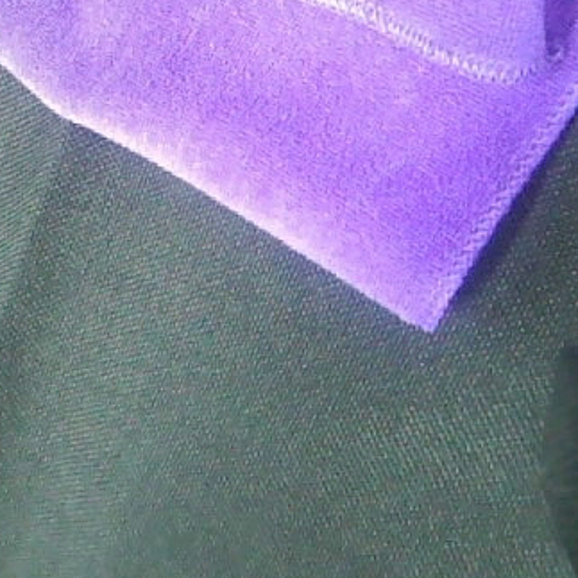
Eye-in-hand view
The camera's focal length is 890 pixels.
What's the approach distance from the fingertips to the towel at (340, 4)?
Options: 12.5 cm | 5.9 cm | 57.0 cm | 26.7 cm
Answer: 12.5 cm
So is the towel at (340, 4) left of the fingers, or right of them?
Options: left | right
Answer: right
